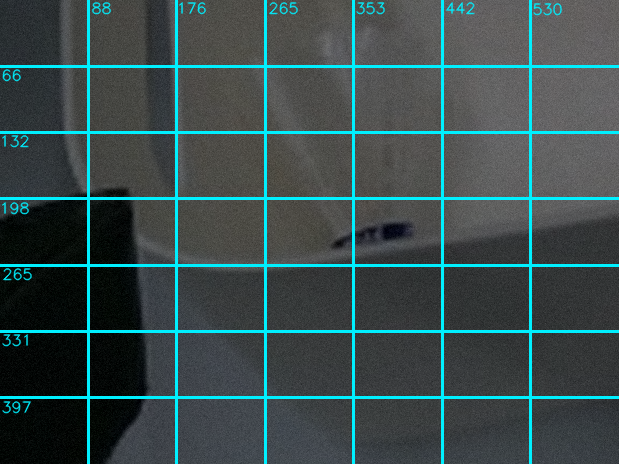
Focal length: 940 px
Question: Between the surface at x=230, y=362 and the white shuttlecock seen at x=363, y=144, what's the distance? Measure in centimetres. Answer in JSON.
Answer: {"result_cm": 8.0}

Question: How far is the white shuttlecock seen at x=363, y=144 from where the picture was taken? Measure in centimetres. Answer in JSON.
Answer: {"result_cm": 29.3}

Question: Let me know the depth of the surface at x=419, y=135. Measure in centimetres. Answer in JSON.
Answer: {"result_cm": 31.6}

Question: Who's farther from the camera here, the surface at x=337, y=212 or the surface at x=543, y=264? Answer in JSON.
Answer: {"result": "surface at x=337, y=212"}

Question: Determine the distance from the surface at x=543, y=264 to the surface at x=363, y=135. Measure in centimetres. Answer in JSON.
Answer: {"result_cm": 14.1}

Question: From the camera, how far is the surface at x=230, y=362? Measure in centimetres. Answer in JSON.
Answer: {"result_cm": 30.5}

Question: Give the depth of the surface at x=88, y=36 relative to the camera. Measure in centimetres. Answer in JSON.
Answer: {"result_cm": 18.6}

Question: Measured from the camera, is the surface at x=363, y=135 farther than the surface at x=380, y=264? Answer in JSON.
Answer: {"result": true}

